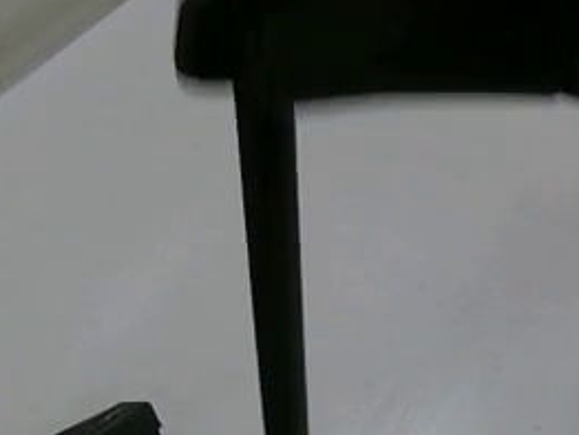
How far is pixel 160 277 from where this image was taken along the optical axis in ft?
1.94

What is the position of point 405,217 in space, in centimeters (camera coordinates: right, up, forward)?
(8.3, 0.0, 61.9)

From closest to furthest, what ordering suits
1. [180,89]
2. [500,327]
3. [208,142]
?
1. [500,327]
2. [208,142]
3. [180,89]

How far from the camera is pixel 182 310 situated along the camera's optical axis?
0.57 meters

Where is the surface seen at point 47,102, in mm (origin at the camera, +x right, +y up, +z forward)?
(-182, 85, 723)

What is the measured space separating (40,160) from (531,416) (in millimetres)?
400

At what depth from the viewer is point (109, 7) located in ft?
2.65

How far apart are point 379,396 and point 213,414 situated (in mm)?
99

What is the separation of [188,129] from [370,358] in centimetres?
25.2

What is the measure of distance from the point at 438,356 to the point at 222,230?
0.587 ft

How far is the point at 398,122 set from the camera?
0.69 m

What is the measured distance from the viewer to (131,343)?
556 millimetres

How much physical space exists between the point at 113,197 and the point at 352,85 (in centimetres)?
51.9

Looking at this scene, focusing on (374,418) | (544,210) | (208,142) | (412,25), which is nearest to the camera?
(412,25)

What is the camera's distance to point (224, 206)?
0.64 m

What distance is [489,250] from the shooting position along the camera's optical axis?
1.943 ft

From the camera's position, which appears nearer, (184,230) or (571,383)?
(571,383)

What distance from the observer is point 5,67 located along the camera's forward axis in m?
0.75

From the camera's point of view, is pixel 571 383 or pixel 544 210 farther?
pixel 544 210

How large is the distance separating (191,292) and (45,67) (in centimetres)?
27.2

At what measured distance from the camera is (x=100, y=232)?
623mm

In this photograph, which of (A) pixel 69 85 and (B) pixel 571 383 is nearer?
(B) pixel 571 383

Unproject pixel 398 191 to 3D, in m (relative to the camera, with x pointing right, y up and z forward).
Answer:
(0.081, 0.019, 0.637)
